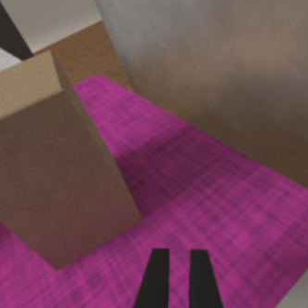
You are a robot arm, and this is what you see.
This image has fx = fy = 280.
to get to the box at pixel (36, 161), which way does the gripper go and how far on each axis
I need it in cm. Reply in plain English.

5.8 cm to the left, 3.7 cm up and 1.6 cm forward in the gripper frame.

